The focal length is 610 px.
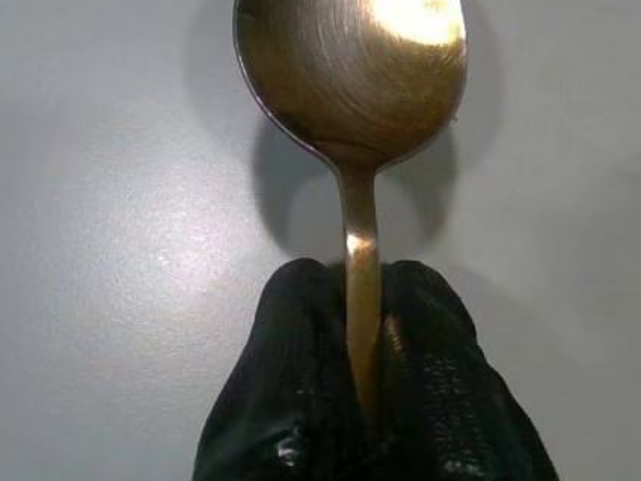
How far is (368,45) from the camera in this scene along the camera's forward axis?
0.106m

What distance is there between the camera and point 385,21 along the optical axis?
0.107 m

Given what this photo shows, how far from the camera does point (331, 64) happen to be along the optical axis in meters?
0.105

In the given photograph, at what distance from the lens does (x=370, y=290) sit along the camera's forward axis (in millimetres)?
93

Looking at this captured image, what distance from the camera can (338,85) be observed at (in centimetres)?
10.6

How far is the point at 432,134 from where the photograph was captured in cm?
10.8

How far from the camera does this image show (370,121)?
0.350 feet

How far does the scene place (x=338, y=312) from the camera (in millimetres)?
86
